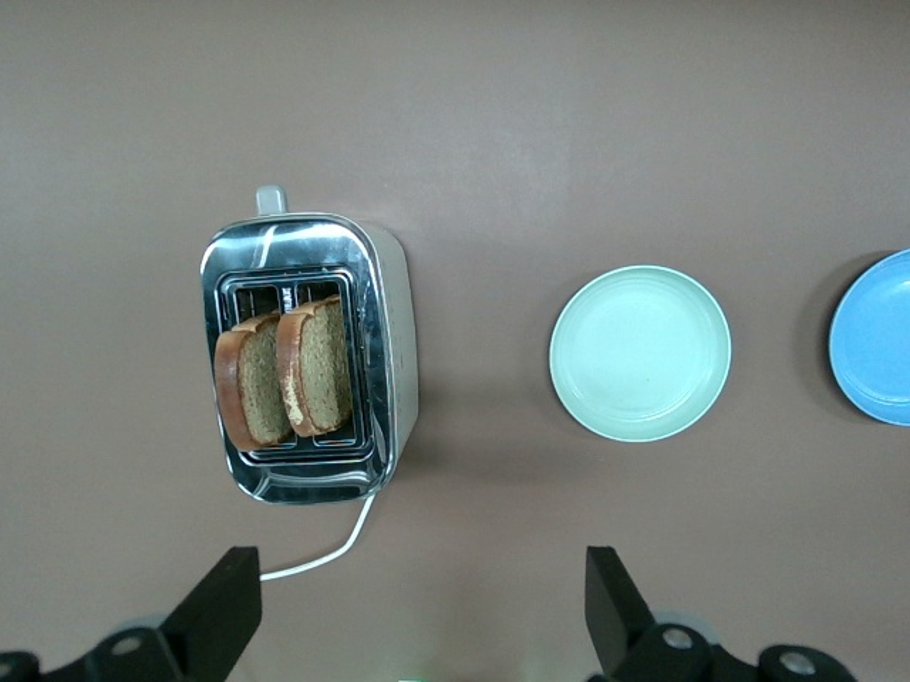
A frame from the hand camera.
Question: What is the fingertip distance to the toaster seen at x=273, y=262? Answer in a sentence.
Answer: Measured at the fingertips, my distance to the toaster seen at x=273, y=262 is 338 millimetres.

